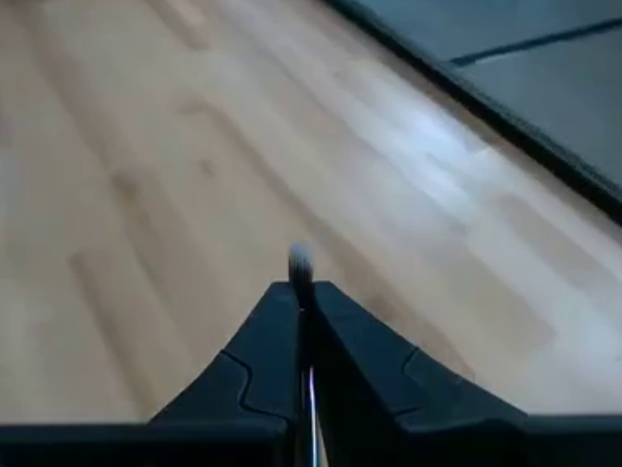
Is the surface at (535, 99) set back farther from the camera than the surface at (60, 205)? Answer yes or no.
Yes.

Length of the straight line joining the surface at (94, 306) and the surface at (60, 205)?
approx 94 mm

Estimate depth: the surface at (487, 111).
540 mm.

Which one is closer up, the surface at (220, 433) or the surface at (212, 375)?
The closer one is the surface at (220, 433).

Is it the case that the surface at (94, 306) lies farther from the camera than the surface at (584, 208)? Answer yes or no.
No.

Can you estimate how far the surface at (212, 375) is from the surface at (535, 99)?
Around 2462 mm.

